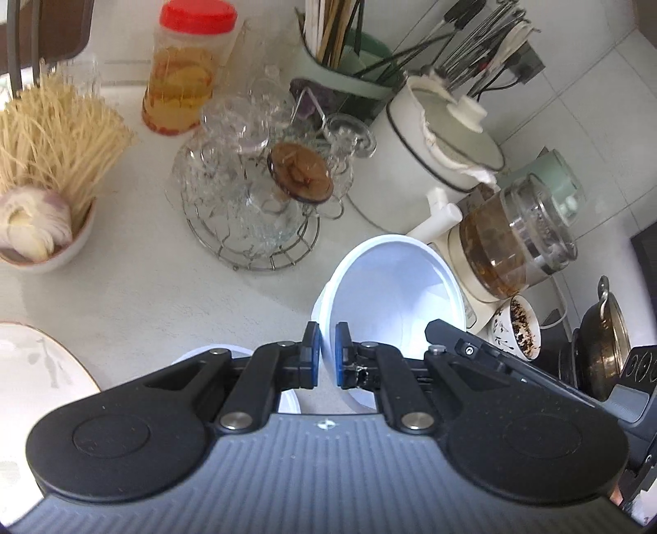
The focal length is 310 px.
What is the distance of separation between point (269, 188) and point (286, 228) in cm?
4.2

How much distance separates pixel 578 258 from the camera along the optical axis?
2.350 feet

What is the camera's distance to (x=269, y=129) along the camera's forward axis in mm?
241

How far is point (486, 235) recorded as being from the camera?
1.318ft

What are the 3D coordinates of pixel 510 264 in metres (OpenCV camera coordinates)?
(0.260, 0.010, 0.386)

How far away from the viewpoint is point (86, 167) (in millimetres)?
182

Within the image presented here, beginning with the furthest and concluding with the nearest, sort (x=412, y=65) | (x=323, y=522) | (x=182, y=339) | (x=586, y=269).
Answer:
(x=586, y=269)
(x=412, y=65)
(x=182, y=339)
(x=323, y=522)

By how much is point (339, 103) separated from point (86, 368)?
44.2 cm

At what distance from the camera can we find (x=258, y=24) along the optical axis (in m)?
0.30

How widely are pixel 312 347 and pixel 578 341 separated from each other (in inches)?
27.11

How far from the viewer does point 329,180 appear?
24.7 cm

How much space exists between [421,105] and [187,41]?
28.3 cm

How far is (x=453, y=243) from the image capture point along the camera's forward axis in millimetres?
456

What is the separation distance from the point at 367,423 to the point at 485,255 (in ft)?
1.35

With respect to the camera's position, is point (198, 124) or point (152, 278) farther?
point (198, 124)

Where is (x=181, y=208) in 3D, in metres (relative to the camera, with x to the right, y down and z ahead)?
(-0.161, -0.055, 0.310)

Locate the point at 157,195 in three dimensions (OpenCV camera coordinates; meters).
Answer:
(-0.189, -0.070, 0.301)

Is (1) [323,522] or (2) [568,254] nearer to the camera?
(1) [323,522]

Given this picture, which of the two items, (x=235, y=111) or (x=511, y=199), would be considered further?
(x=511, y=199)

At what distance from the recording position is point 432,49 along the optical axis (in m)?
0.41

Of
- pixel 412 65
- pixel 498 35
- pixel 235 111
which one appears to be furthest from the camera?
pixel 412 65

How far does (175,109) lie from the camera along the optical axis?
323 millimetres

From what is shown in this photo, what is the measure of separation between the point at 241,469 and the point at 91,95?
30.7 cm
